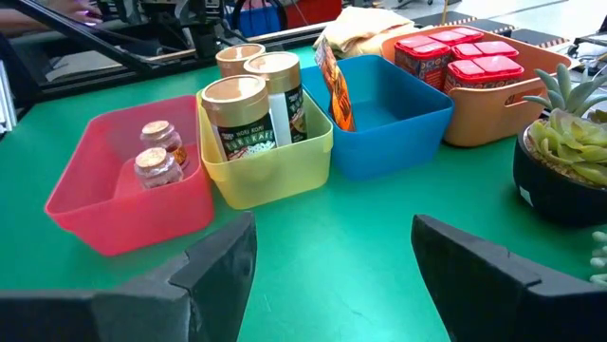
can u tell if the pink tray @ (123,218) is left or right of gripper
left

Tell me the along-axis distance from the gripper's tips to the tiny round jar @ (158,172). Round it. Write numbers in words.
eighteen centimetres

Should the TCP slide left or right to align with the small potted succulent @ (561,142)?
right

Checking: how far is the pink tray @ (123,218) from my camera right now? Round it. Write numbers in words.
twenty-five centimetres

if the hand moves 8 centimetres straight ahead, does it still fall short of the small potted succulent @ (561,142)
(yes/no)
yes

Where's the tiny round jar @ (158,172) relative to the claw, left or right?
left

